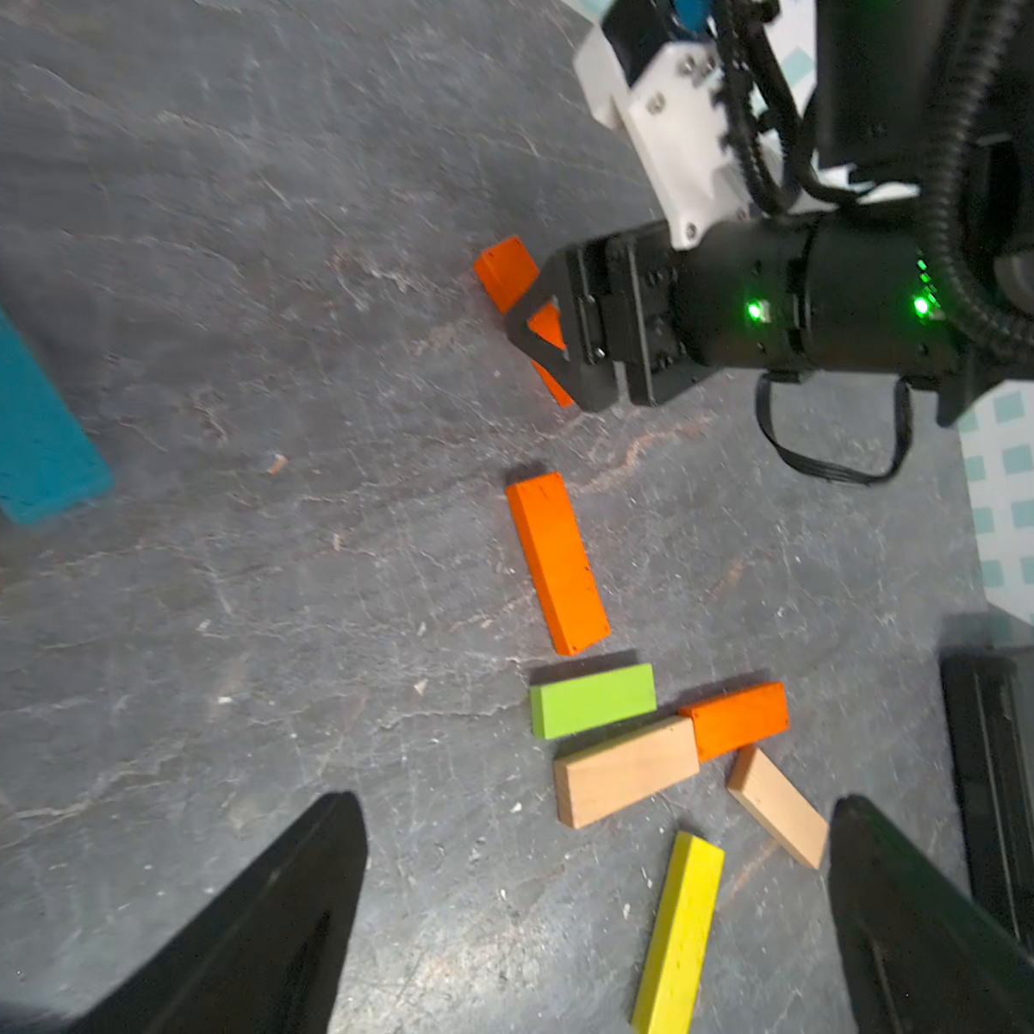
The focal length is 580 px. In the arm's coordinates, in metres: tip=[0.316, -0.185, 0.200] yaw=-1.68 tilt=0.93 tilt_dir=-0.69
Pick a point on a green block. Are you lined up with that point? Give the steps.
Green block: at (576, 705)
Going straight down, the gripper lands at: (323, 734)
Offset right in the picture ≈ 0.119 m
Offset up in the picture ≈ 0.007 m
Picture right, in the arm's axes = (cos(yaw), sin(yaw)) = (cos(-1.68), sin(-1.68)) = (-0.109, -0.994)
Picture up, in the arm's axes = (-sin(yaw), cos(yaw)) = (0.994, -0.109)
Move = offset right * picture right + offset up * picture up = 0.119 * (-0.109, -0.994) + 0.007 * (0.994, -0.109) = (-0.006, -0.119) m
New position = tip + move = (0.316, -0.185) + (-0.006, -0.119) = (0.310, -0.304) m
Distance to move = sqrt((-0.006)^2 + (-0.119)^2) = 0.119 m
Lined up (within 0.02 m)? 0.119 >= 0.02, so no
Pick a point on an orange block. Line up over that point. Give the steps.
Orange block: at (541, 504)
Going straight down, the gripper lands at: (323, 734)
Offset right in the picture ≈ 0.092 m
Offset up in the picture ≈ 0.103 m
Picture right, in the arm's axes = (cos(yaw), sin(yaw)) = (cos(-1.68), sin(-1.68)) = (-0.109, -0.994)
Picture up, in the arm's axes = (-sin(yaw), cos(yaw)) = (0.994, -0.109)
Move = offset right * picture right + offset up * picture up = 0.092 * (-0.109, -0.994) + 0.103 * (0.994, -0.109) = (0.092, -0.103) m
New position = tip + move = (0.316, -0.185) + (0.092, -0.103) = (0.408, -0.288) m
Distance to move = sqrt(0.092^2 + (-0.103)^2) = 0.138 m
Lined up before the move (within 0.02 m)? 0.138 >= 0.02, so no
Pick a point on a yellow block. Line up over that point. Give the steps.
Yellow block: at (667, 996)
Going straight down, the gripper lands at: (323, 734)
Offset right in the picture ≈ 0.178 m
Offset up in the picture ≈ -0.129 m
Picture right, in the arm's axes = (cos(yaw), sin(yaw)) = (cos(-1.68), sin(-1.68)) = (-0.109, -0.994)
Picture up, in the arm's axes = (-sin(yaw), cos(yaw)) = (0.994, -0.109)
Move = offset right * picture right + offset up * picture up = 0.178 * (-0.109, -0.994) + (-0.129) * (0.994, -0.109) = (-0.148, -0.163) m
New position = tip + move = (0.316, -0.185) + (-0.148, -0.163) = (0.168, -0.348) m
Distance to move = sqrt((-0.148)^2 + (-0.163)^2) = 0.220 m
Lined up before the move (within 0.02 m)? 0.220 >= 0.02, so no
